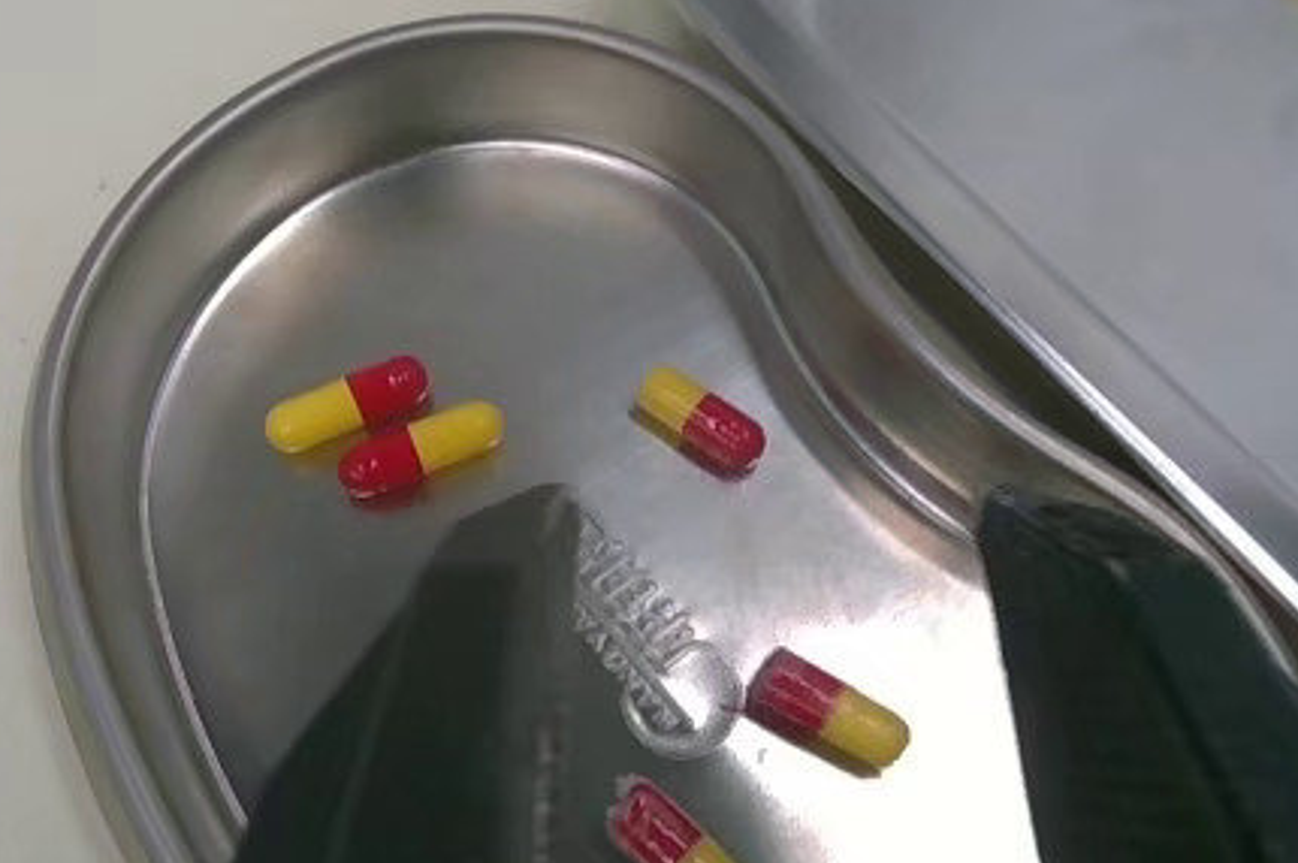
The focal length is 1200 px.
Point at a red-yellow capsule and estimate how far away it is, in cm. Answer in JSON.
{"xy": [792, 698], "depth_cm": 15.1}
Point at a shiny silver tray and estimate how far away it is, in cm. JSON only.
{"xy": [538, 206], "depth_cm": 18.2}
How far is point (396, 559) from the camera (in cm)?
16.0
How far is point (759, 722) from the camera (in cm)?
15.2
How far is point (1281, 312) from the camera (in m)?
0.19
